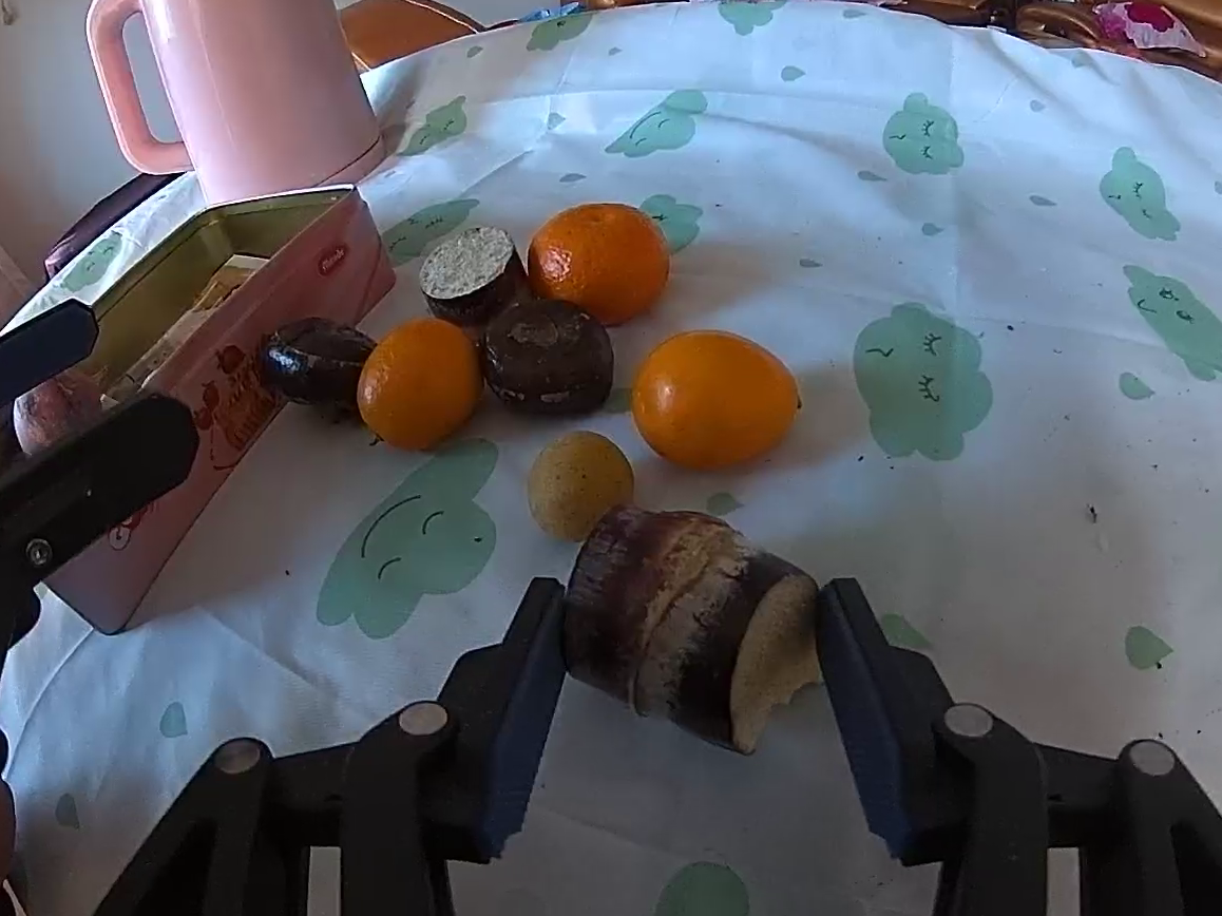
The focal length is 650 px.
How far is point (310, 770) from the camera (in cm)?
6.6
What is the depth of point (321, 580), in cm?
15.3
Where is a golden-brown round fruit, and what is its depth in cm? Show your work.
Pixel: (578, 474)
Endpoints: (534, 517), (618, 448)
Size in pixels = √((618 - 534)² + (517 - 448)²) = 109 px
Actual size ≈ 2.6 cm
Depth = focal length · actual size / size in pixels = 650 · 2.6 / 109 = 15.5 cm
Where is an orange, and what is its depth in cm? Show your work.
Pixel: (713, 398)
Endpoints: (632, 399), (798, 399)
Size in pixels = 798 - 632 = 166 px
Actual size ≈ 4.1 cm
Depth = focal length · actual size / size in pixels = 650 · 4.1 / 166 = 16.1 cm
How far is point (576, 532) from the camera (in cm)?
15.0
